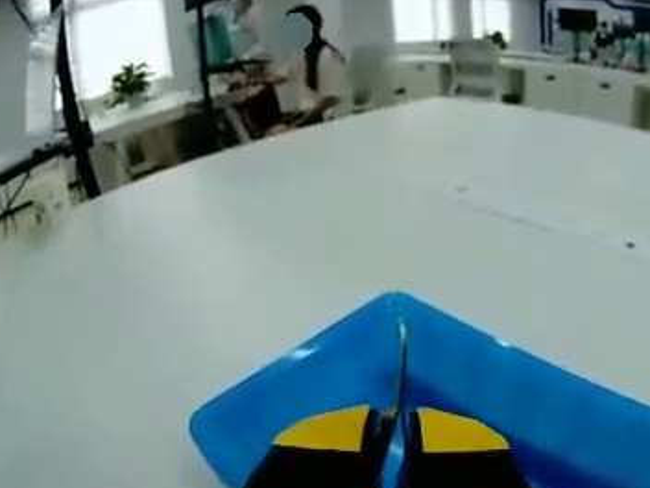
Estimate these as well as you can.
Measure how far pixel <192, 124> and the blue container at <551, 422> are from each other.
=> 266 centimetres
Looking from the camera, how much further away is pixel <457, 45> than pixel <420, 148>?
=> 204 centimetres
What is the true 3D distance from pixel <228, 318> to pixel <420, 148>?
=> 43 centimetres
Is pixel <192, 124> more remote from the camera than the blue container at <551, 422>?
=> yes
Is pixel <311, 41> nearer the camera than pixel <421, 339>, or is it the reverse?
=> pixel <421, 339>
